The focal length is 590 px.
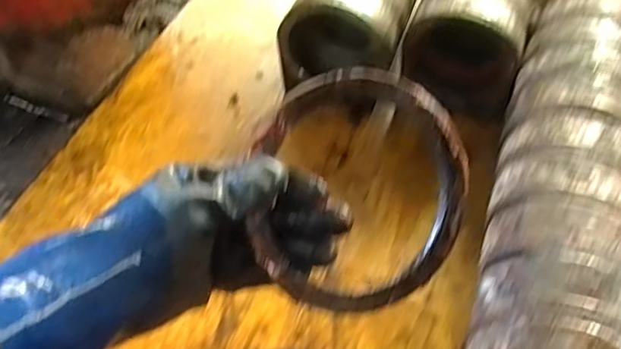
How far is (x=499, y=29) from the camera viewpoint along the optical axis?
3.400 feet

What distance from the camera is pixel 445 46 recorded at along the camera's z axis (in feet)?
4.491

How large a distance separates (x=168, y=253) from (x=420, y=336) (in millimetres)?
645

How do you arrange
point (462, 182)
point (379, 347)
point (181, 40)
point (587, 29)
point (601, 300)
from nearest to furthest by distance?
point (462, 182)
point (601, 300)
point (379, 347)
point (587, 29)
point (181, 40)

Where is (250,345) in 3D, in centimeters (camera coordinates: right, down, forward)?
(-8.8, 25.1, 86.4)

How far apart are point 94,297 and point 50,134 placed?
2.859ft

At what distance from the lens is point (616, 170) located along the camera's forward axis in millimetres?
801

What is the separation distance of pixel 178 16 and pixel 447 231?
42.93 inches

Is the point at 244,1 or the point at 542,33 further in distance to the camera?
the point at 244,1

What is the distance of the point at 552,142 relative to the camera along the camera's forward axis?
33.51 inches

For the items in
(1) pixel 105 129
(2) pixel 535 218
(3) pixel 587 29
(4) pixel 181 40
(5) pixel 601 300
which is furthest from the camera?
(4) pixel 181 40

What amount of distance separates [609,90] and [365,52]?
1.372 ft

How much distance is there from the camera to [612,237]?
73.0 cm

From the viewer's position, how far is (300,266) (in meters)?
0.375

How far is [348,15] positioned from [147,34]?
0.500 metres

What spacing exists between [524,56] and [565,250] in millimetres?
459

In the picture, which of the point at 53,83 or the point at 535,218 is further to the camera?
the point at 53,83

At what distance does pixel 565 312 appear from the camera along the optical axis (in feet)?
2.179

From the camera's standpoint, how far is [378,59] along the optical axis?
106.3cm

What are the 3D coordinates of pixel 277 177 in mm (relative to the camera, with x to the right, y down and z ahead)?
(-19, 2, 348)

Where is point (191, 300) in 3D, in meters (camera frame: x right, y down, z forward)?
(-0.073, 0.078, 0.364)

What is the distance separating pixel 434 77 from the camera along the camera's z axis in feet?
4.124

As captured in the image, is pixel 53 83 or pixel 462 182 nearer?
pixel 462 182
